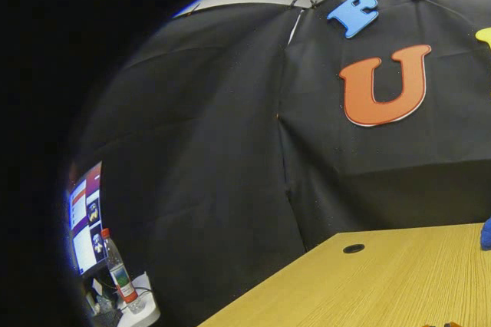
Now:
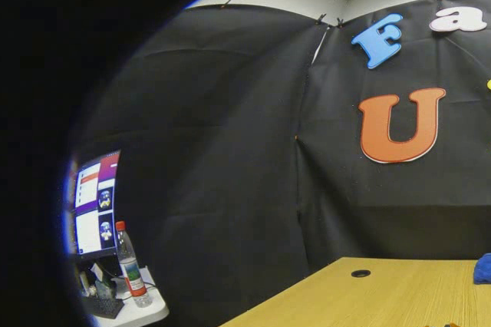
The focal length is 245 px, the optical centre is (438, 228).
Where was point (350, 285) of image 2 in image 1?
[341, 263]
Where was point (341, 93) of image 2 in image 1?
[319, 66]
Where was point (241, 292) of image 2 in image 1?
[238, 283]
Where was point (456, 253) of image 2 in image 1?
[459, 217]
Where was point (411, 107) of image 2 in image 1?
[395, 66]
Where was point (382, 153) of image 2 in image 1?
[368, 116]
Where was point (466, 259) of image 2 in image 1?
[471, 222]
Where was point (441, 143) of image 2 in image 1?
[431, 97]
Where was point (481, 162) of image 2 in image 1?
[478, 113]
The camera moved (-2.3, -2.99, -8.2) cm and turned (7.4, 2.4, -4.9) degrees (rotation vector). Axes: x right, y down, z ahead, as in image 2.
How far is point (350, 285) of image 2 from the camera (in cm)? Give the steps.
Same point in image 1: (341, 263)
Lens distortion: too large to triangulate
Depth ≈ 54.9 cm
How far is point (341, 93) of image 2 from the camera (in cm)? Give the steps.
Same point in image 1: (319, 66)
Lens distortion: too large to triangulate
Depth ≈ 77.8 cm
